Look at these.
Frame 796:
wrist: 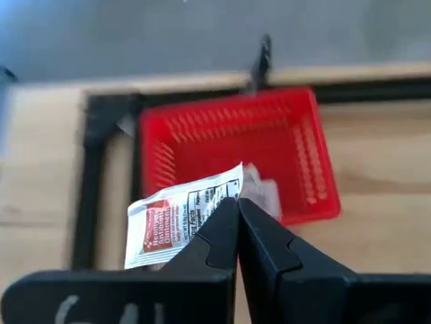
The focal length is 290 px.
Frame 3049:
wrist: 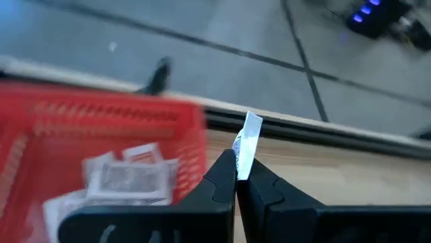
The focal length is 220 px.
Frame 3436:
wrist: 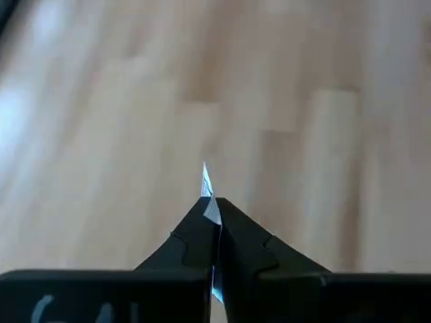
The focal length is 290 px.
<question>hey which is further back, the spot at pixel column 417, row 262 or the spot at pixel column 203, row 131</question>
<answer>I'd go with the spot at pixel column 203, row 131.</answer>
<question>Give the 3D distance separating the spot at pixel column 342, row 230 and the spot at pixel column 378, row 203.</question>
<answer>0.035 meters</answer>
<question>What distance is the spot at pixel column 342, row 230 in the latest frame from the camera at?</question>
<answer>I'd estimate 0.222 meters.</answer>
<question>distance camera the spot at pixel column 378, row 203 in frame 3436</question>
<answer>0.227 meters, roughly.</answer>
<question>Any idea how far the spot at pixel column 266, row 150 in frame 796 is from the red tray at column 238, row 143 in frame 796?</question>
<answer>I'd say 0.029 meters.</answer>
